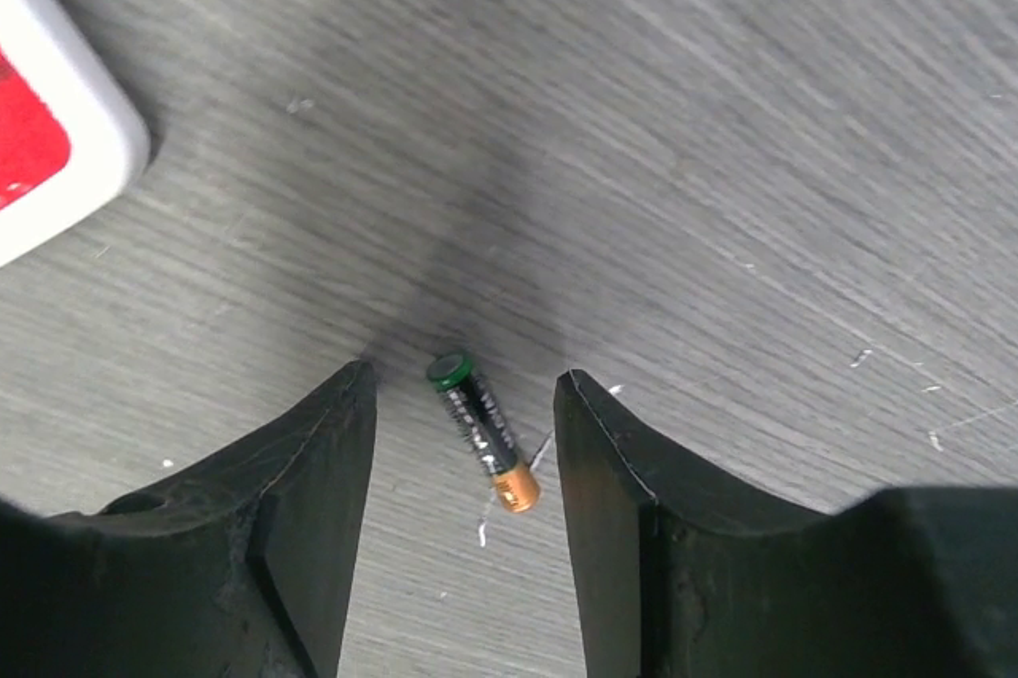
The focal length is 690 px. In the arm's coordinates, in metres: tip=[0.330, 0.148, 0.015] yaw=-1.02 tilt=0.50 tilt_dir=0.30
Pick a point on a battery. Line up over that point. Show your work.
Battery: pixel (455, 376)
Where the gripper would land: (460, 368)
Offset right in the image ≈ -0.001 m
Offset up in the image ≈ -0.002 m
Image right, in the arm's axes = (cos(yaw), sin(yaw)) = (cos(-1.02), sin(-1.02)) = (0.523, -0.852)
Image up, in the arm's axes = (-sin(yaw), cos(yaw)) = (0.852, 0.523)
Move = offset right · image right + offset up · image up = -0.001 · (0.523, -0.852) + (-0.002) · (0.852, 0.523) = (-0.002, 0.000) m
Goal = tip + move = (0.330, 0.148) + (-0.002, 0.000) = (0.328, 0.148) m
Distance to move = √((-0.002)² + 0.000²) = 0.002 m
Already lined up (within 0.02 m)? 0.002 < 0.02, so yes
